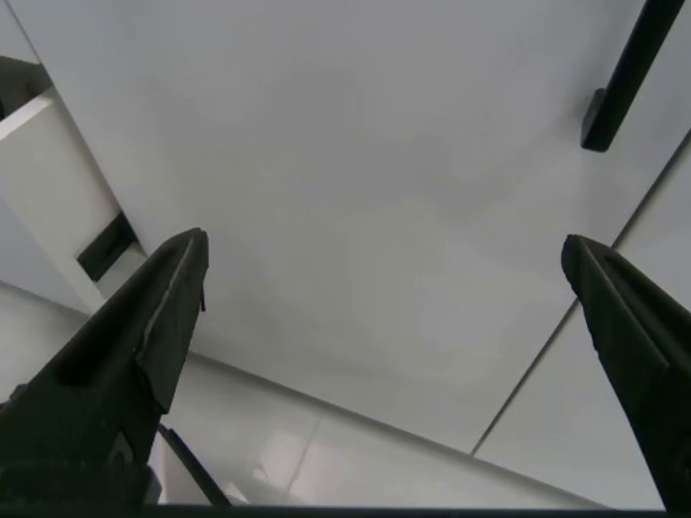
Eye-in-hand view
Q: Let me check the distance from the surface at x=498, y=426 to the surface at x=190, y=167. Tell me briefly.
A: 39.9 centimeters or so.
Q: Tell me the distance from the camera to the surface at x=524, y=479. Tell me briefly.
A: 64.8 centimeters or so.
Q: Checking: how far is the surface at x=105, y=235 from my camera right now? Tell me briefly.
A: Depth: 47.0 centimeters.
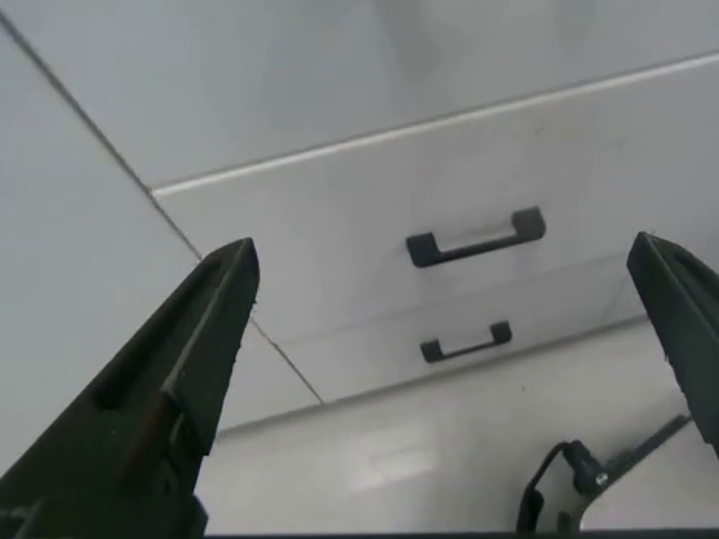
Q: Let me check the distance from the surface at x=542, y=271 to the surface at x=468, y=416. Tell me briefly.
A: 30.5 centimeters or so.
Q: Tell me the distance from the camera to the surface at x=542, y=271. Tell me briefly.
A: 52.0 centimeters or so.
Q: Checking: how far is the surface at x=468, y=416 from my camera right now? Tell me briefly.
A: Depth: 73.1 centimeters.
